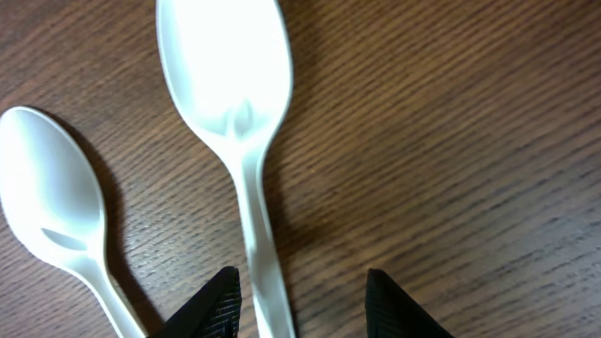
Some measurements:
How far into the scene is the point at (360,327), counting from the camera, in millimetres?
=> 104 millimetres
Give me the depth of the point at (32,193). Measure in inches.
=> 4.4 inches
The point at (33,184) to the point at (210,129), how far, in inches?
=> 2.7 inches
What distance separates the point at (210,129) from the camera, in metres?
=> 0.100 metres
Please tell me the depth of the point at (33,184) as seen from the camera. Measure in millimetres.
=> 113 millimetres
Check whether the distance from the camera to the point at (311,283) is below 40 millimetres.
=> No
